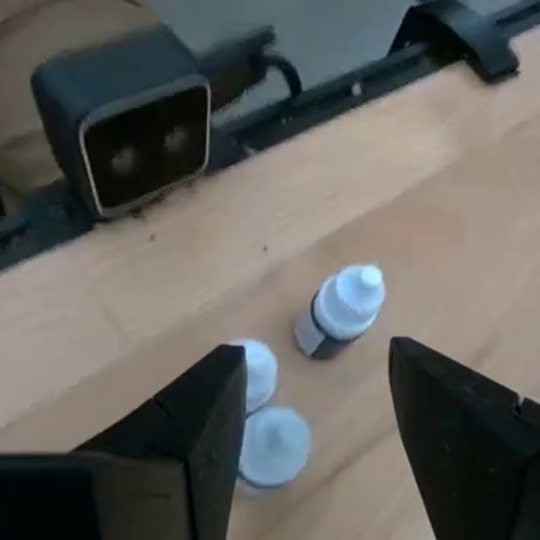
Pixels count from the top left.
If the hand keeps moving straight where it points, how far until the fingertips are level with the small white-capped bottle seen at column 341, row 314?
0.028 m along the approach axis.
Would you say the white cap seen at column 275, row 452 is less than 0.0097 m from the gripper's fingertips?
no
